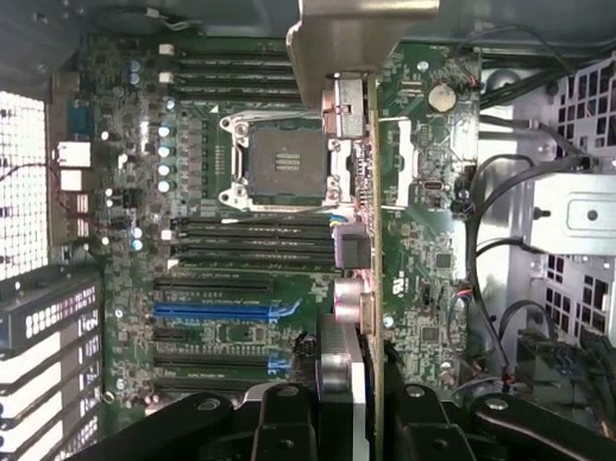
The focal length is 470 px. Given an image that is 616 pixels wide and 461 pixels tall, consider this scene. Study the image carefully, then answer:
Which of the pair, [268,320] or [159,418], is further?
[268,320]

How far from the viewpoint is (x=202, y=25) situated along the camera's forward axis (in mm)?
329

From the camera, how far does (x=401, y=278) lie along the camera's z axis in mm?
360

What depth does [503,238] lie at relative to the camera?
0.364 meters

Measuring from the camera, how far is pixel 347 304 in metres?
0.137

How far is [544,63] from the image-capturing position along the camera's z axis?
34.6 centimetres

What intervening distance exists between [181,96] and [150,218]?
9.5cm

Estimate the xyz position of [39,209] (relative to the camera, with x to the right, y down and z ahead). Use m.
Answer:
(-0.180, -0.014, 0.319)

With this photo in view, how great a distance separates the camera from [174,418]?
96mm

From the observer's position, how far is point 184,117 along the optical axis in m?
0.351

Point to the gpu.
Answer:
[363,223]

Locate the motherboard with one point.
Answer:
[219,234]

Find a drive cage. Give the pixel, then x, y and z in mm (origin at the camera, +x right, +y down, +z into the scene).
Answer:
(610, 223), at (180, -4, 270)

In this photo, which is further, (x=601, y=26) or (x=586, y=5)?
(x=601, y=26)

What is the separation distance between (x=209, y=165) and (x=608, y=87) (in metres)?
0.276

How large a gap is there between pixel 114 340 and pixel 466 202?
0.960ft

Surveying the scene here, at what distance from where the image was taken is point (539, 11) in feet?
0.847

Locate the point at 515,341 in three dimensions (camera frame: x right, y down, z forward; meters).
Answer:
(0.160, 0.086, 0.356)

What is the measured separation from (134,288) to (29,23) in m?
0.196

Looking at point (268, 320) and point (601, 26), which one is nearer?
point (601, 26)
